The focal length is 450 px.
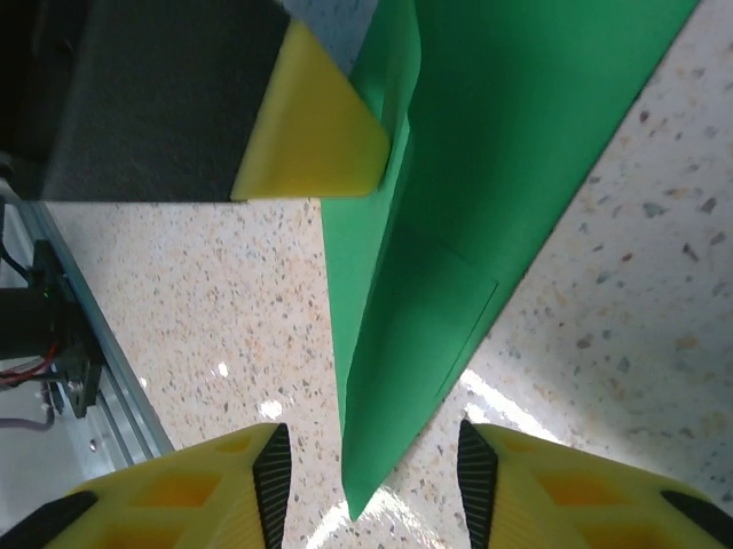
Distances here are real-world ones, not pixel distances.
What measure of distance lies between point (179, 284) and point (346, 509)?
15.9 cm

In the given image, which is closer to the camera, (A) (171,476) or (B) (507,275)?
(A) (171,476)

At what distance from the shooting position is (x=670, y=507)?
0.059 metres

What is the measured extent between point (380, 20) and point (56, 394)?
46.0 centimetres

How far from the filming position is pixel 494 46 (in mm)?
121

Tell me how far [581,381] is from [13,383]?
0.494 m

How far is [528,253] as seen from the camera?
0.387ft

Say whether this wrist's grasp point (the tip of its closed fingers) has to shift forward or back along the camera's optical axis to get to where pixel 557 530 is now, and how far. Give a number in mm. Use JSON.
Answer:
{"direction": "back", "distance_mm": 39}

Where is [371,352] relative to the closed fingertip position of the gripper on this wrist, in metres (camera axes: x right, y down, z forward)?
(0.000, -0.011, 0.053)

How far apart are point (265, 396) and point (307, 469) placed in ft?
0.126

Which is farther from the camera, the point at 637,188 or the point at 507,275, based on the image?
the point at 507,275

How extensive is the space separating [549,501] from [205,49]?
9.1cm

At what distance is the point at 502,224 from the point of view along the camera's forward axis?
4.81 inches

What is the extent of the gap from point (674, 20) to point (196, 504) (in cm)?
13.1

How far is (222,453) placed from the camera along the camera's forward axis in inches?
2.96

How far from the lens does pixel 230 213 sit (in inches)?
8.61

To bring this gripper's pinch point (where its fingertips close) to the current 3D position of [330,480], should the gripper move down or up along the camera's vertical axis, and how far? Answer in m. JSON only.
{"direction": "down", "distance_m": 0.044}

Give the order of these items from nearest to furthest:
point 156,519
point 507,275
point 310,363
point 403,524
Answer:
point 156,519, point 507,275, point 403,524, point 310,363

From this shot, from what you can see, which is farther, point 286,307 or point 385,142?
point 286,307

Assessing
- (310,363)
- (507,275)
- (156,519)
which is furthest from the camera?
(310,363)

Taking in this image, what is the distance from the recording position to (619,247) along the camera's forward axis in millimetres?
104

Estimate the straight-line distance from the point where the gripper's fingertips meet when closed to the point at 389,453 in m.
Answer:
0.059

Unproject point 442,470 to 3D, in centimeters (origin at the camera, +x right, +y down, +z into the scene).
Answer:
(2.3, 6.0, 13.9)

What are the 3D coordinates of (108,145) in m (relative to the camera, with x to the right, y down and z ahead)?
(-0.047, -0.024, 0.081)

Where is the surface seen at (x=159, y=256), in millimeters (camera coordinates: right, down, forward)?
(-129, -14, 276)

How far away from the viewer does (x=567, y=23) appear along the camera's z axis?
10.8 centimetres

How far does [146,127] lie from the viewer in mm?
81
